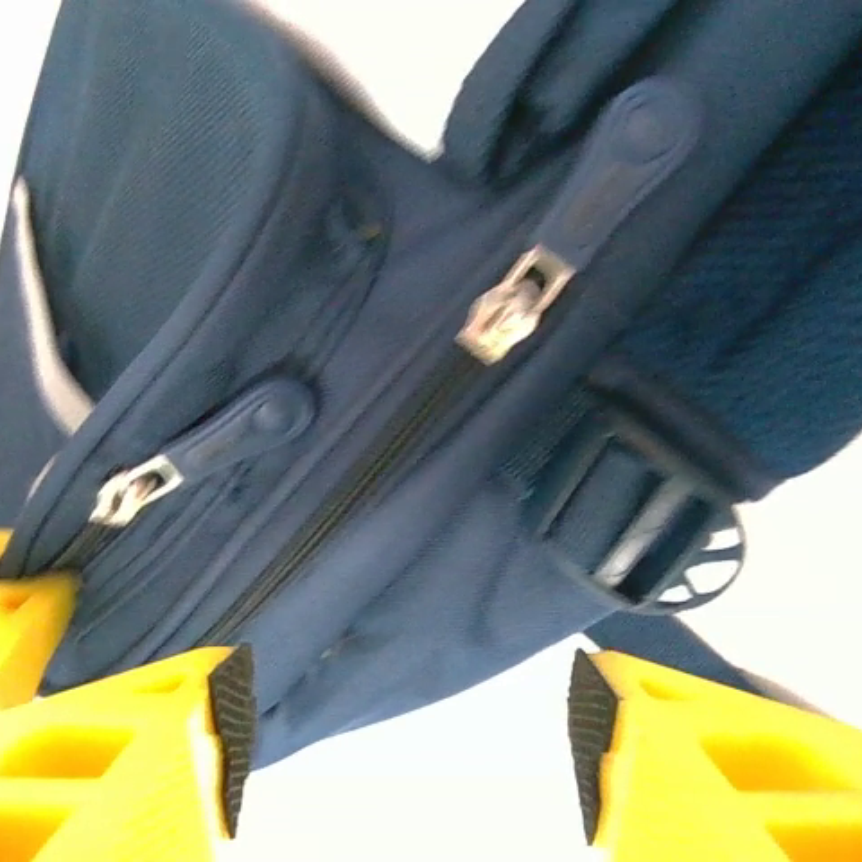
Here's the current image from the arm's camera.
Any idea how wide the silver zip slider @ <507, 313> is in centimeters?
1.0 centimeters

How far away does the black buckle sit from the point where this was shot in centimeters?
13.6 centimeters

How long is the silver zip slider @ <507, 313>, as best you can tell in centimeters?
2.3 centimeters

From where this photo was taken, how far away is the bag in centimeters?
14.2 centimeters

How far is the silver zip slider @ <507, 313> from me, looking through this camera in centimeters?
13.0 centimeters

